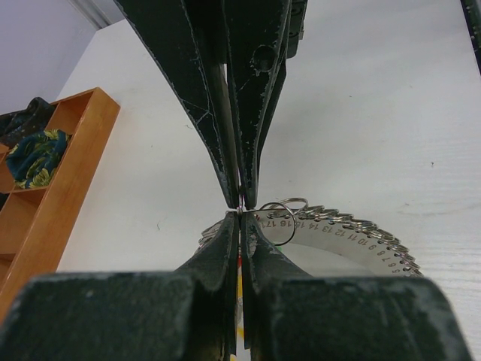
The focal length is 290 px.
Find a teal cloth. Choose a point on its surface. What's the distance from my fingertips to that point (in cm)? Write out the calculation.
Where the fingertips would meet: pixel (240, 217), depth ≈ 14.9 cm
Teal cloth: pixel (34, 159), depth ≈ 41.2 cm
Ahead = object depth − fingertip depth = 41.2 − 14.9 = 26.3 cm
Right of the fingertips ≈ -29.7 cm
Down from the fingertips ≈ -4.8 cm
Distance = √(ahead² + right² + down²) = √(26.3² + (-29.7)² + (-4.8)²) = 40.0 cm
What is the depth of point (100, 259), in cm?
33.1
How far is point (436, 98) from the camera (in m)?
0.255
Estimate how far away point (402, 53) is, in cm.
29.3
